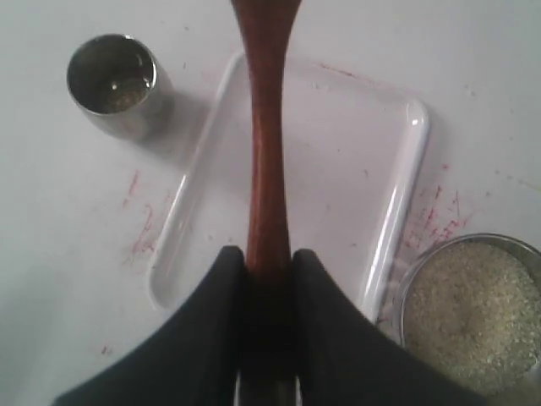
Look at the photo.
**Along the viewing direction, how far away is the point at [183, 118] in cm?**
39.7 cm

**When you look at this picture and think about how far things are from the camera, which would you say is nearer, the point at [325, 342] or the point at [525, 179]?**
The point at [325, 342]

**Find the real distance, not the image one, between the point at [183, 118] and the point at [149, 362]. [cm]**
34.8 cm

**Give the 3D distance separating the point at [325, 342] and the point at [200, 206]. [cm]**
31.2 cm

**How far away does the point at [200, 206] sit from the point where this was shot in cm?**
37.7 cm

